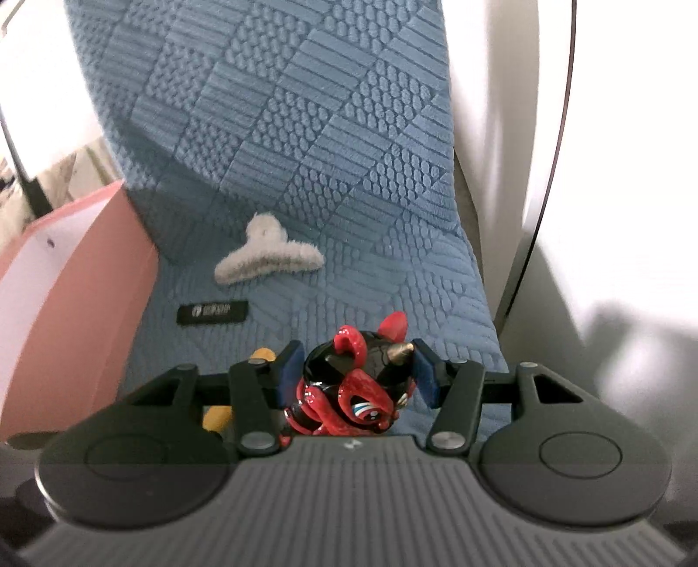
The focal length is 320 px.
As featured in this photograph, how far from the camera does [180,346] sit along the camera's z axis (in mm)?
247

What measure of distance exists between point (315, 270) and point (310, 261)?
1.0cm

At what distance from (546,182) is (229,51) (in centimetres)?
33.4

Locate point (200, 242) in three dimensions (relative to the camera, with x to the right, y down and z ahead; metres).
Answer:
(-0.163, -0.034, 0.315)

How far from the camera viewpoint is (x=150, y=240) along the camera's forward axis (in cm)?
31.2

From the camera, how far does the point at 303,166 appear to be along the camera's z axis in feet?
0.914

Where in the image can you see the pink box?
[74, 327]

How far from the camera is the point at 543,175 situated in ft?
0.945

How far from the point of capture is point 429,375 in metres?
0.098

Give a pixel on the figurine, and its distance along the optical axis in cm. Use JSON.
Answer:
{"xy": [354, 388], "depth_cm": 12.0}

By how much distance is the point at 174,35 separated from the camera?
19.8 centimetres

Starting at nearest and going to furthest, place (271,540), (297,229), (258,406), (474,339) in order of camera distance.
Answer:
1. (271,540)
2. (258,406)
3. (474,339)
4. (297,229)

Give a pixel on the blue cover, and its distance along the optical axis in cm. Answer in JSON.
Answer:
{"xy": [349, 174], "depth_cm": 28.3}

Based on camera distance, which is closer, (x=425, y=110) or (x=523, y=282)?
(x=425, y=110)

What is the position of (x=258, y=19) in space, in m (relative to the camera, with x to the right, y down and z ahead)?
(-0.082, -0.217, 0.204)

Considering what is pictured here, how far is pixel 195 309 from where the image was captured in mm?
262

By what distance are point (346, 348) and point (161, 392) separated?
0.245 ft

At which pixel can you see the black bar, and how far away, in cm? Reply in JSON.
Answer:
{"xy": [211, 313], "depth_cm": 25.6}

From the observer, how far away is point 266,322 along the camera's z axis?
0.816 feet

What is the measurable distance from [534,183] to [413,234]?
6.01 inches

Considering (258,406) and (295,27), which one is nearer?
(258,406)
